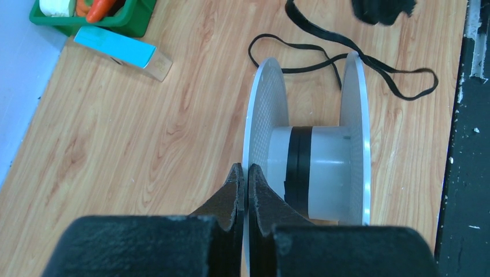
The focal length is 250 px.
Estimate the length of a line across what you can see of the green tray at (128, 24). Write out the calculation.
Physical size ≈ 24.1 cm
Opposite edges: (29, 18), (150, 18)
Size in pixels = 150 − 29 = 121 px
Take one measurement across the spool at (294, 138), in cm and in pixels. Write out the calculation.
Physical size ≈ 6.5 cm
Opposite edges: (244, 138), (369, 138)
Size in pixels = 369 − 244 = 125 px
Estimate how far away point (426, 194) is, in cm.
27.8
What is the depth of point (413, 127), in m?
0.30
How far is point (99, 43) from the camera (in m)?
0.43
